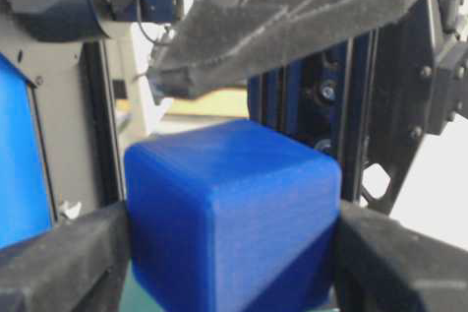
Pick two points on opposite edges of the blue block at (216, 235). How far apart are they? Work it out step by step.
Real size ≈ 4.7 cm
Opposite edges: (132, 242), (334, 227)
Size in pixels = √((334 - 132)² + (242 - 227)²) = 203 px
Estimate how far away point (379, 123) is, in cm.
22.5
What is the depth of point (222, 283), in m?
0.13
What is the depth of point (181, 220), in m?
0.13
